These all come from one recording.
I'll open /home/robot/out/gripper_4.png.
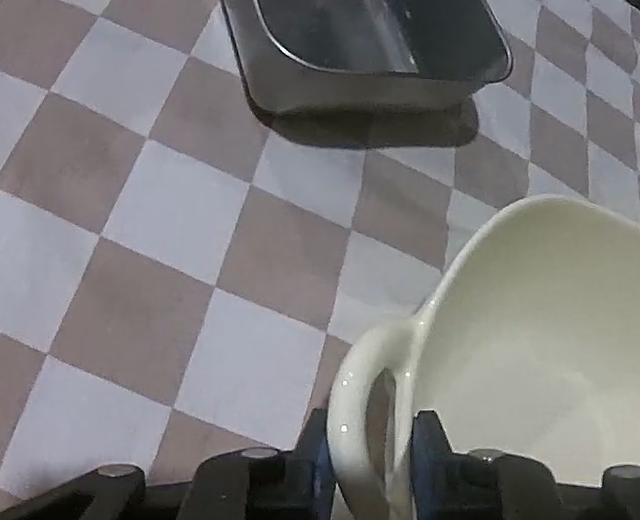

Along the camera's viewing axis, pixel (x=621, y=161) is 318 mm out.
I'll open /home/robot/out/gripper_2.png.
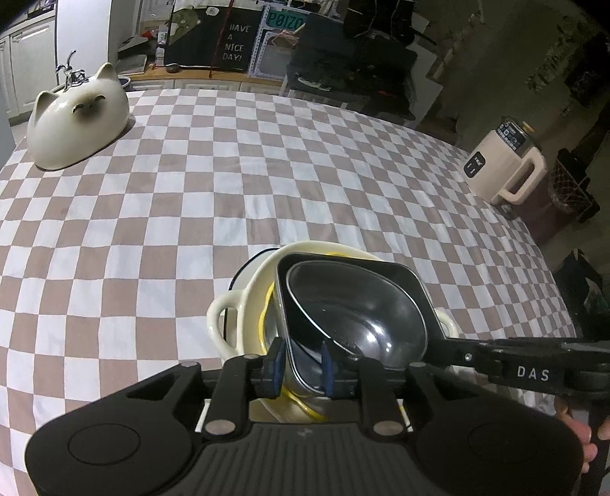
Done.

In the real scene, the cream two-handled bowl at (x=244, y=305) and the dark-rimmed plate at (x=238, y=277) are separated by 40 mm, point to point.
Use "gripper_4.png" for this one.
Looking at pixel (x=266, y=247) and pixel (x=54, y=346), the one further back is pixel (x=266, y=247).
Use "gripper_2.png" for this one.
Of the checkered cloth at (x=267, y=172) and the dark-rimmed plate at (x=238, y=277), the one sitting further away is the checkered cloth.
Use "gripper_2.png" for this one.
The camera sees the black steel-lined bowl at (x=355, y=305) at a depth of 210 mm.
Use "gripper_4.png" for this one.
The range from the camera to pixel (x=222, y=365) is 192 mm.
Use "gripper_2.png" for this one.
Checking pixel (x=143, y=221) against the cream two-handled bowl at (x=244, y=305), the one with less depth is the cream two-handled bowl at (x=244, y=305).
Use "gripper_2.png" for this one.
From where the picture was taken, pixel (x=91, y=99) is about 242 mm away.
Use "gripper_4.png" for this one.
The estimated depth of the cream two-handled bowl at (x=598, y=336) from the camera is 202 mm.
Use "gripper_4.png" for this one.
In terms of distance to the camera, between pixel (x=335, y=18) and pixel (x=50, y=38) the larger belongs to pixel (x=335, y=18).
